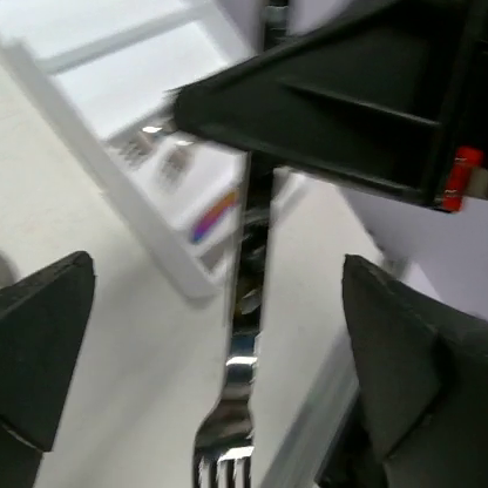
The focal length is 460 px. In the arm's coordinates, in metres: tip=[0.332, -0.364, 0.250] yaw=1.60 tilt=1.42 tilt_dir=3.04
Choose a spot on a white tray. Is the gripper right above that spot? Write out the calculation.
White tray: at (99, 33)
Going straight down, the gripper lands at: (1, 358)
Gap right in the image ~ 0.018 m
Gap up in the image ~ 0.314 m
Image right, in the arm's axes = (cos(yaw), sin(yaw)) = (cos(1.60), sin(1.60)) = (-0.029, 1.000)
Image up, in the arm's axes = (-sin(yaw), cos(yaw)) = (-1.000, -0.029)
Move = gap right * image right + gap up * image up = 0.018 * (-0.029, 1.000) + 0.314 * (-1.000, -0.029) = (-0.315, 0.009) m
Goal = tip + move = (0.332, -0.364) + (-0.315, 0.009) = (0.017, -0.355) m
Length of the move = sqrt((-0.315)**2 + 0.009**2) = 0.315 m
Lined up (within 0.02 m)? 0.315 >= 0.02, so no
